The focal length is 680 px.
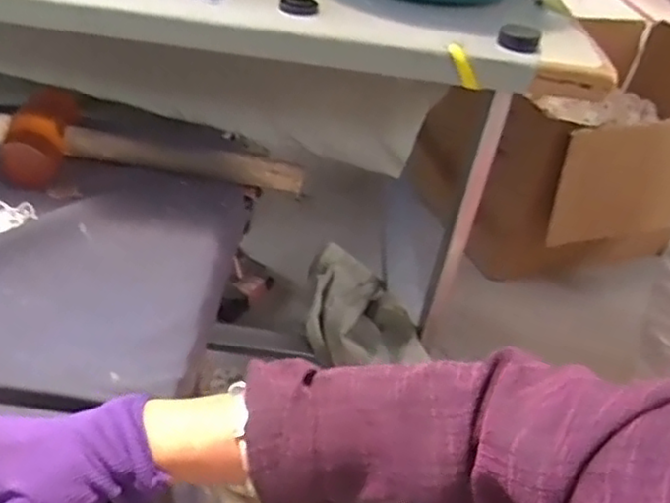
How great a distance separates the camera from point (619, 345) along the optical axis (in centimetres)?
129.2

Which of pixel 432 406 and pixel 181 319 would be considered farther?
pixel 181 319

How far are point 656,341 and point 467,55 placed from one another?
0.677 metres

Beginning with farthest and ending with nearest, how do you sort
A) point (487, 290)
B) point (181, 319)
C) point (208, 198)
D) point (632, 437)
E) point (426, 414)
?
point (487, 290) → point (208, 198) → point (181, 319) → point (426, 414) → point (632, 437)

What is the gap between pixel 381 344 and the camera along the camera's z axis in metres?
0.949

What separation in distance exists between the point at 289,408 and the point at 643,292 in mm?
1200

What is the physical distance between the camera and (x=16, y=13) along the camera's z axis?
525mm

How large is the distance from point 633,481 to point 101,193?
50.0 centimetres

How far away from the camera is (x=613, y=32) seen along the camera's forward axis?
5.728 ft

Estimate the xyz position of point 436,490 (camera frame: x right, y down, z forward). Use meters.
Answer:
(0.051, 0.123, 0.359)

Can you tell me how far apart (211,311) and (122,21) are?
0.808 feet

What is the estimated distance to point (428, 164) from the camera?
4.758 ft

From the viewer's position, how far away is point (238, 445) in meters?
0.371

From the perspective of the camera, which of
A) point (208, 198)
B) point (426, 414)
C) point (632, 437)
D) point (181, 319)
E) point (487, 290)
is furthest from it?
point (487, 290)

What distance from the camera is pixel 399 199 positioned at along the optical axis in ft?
4.717

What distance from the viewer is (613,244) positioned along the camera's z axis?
136.1 cm

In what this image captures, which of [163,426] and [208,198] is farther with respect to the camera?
[208,198]

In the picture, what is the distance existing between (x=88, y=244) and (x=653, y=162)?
1037 mm

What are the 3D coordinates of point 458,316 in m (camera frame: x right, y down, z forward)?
(0.231, 0.122, 1.316)

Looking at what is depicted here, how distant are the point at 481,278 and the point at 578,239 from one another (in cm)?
20.0

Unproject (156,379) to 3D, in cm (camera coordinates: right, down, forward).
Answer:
(-12.8, 9.1, 47.4)

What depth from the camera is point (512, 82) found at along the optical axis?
21.57 inches

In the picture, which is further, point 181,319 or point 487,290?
point 487,290
